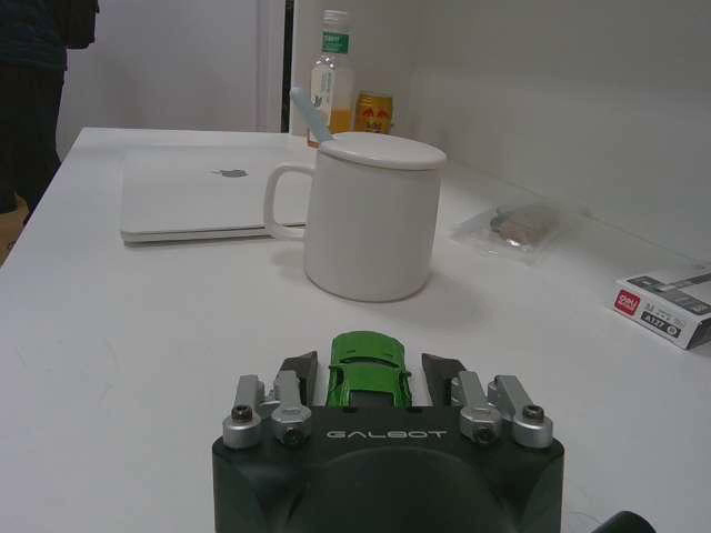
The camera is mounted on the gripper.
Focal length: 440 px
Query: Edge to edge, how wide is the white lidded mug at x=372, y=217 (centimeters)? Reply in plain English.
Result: From the image, the width of the white lidded mug at x=372, y=217 is estimated at 11.6 centimeters.
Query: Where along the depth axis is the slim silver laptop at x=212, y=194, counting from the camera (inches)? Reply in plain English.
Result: Along the camera's viewing axis, the slim silver laptop at x=212, y=194 is 16.6 inches out.
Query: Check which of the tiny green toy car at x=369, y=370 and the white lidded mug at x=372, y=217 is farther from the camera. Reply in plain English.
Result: Of the tiny green toy car at x=369, y=370 and the white lidded mug at x=372, y=217, the one with the larger depth is the white lidded mug.
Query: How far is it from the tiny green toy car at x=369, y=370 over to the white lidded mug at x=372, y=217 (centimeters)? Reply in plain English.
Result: In the real scene, the tiny green toy car at x=369, y=370 and the white lidded mug at x=372, y=217 are separated by 10.5 centimeters, point to point.
